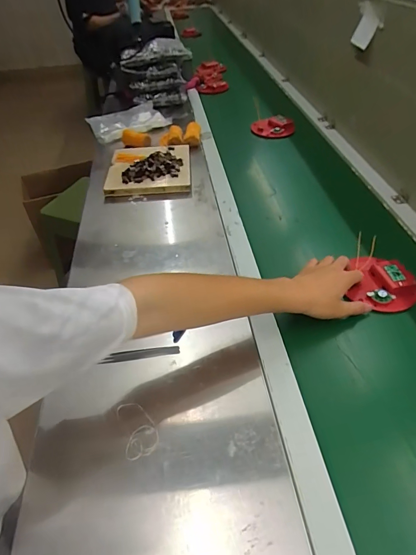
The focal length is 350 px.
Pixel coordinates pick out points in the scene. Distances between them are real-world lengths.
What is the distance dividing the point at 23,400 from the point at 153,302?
0.160 metres

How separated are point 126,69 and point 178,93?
0.579 feet

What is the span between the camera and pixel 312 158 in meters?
0.999

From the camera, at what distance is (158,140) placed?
0.968m

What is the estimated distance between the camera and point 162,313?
0.391 m

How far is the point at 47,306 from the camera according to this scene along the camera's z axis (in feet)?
0.948

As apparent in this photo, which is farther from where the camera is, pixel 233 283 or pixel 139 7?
pixel 139 7

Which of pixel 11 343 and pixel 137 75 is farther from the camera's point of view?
pixel 137 75

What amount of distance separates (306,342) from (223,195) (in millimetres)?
371

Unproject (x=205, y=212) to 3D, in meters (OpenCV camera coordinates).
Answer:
(-0.008, -0.135, 0.744)

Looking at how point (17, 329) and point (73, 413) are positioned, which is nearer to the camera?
point (17, 329)

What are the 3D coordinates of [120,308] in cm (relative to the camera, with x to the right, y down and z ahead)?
(-8.7, 3.0, 33.6)

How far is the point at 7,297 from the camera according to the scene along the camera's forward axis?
26.7cm

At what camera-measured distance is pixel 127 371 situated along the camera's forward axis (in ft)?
1.662

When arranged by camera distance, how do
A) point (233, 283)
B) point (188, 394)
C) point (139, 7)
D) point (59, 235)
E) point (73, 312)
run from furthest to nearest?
point (139, 7)
point (59, 235)
point (188, 394)
point (233, 283)
point (73, 312)

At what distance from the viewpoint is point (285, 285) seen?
481 mm

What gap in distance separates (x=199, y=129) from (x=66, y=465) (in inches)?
33.41

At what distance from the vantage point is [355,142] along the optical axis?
3.316ft

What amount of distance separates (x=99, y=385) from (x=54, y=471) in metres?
0.131

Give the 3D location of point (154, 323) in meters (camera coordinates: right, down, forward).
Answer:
(-0.063, 0.054, 0.395)

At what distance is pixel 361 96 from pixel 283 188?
284 mm

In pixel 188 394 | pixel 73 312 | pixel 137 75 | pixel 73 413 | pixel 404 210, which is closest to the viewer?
pixel 73 312

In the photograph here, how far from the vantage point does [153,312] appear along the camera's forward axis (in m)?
0.386
